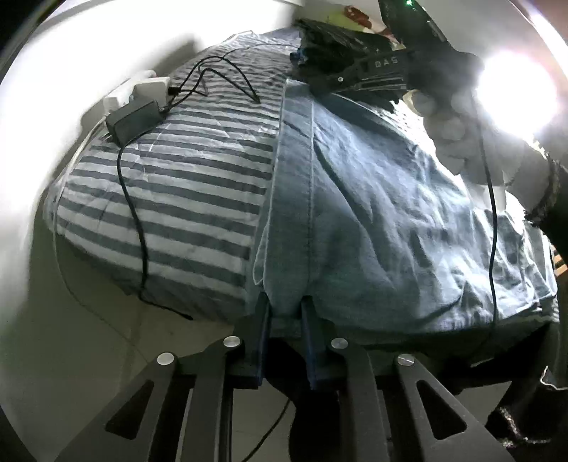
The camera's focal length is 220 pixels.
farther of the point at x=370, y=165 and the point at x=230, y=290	The point at x=370, y=165.
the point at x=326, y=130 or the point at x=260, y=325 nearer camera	The point at x=260, y=325.
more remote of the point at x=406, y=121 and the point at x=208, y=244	The point at x=406, y=121.
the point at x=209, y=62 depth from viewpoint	0.345 m.
